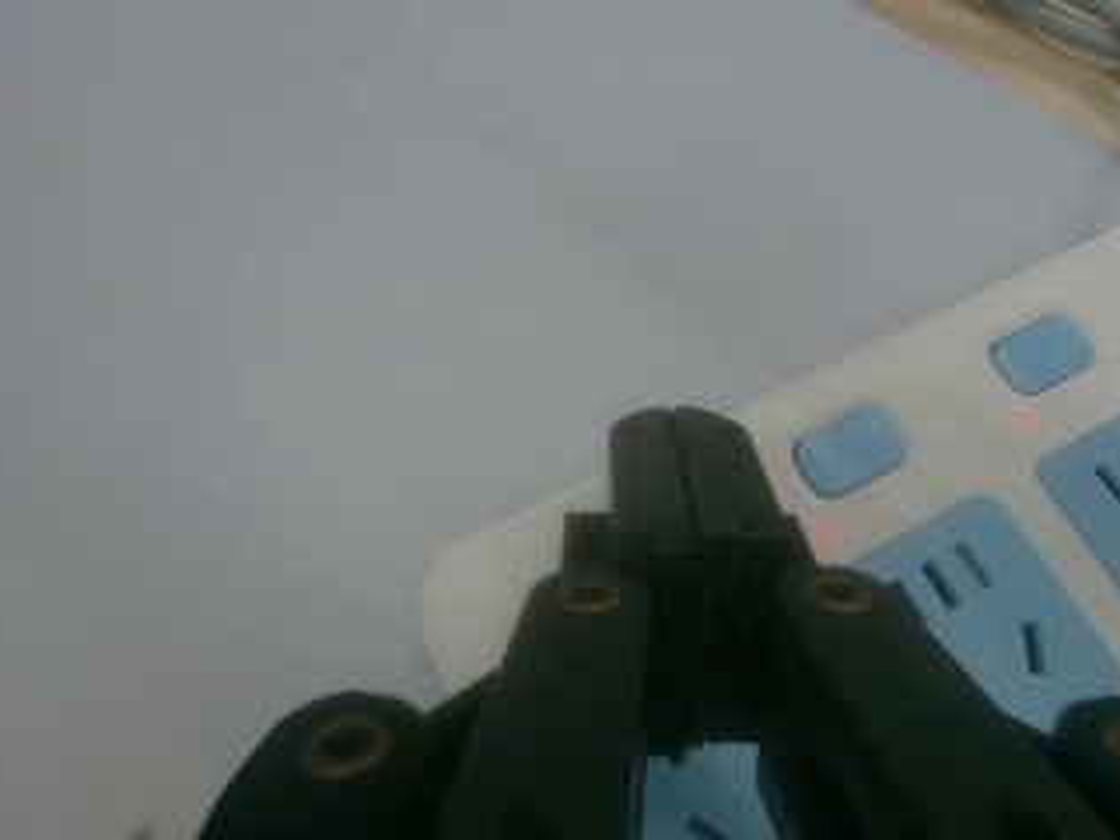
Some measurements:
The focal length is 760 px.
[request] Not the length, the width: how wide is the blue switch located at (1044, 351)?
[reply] 1.1 cm
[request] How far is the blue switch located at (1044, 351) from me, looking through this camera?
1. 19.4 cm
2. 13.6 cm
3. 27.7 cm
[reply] 2
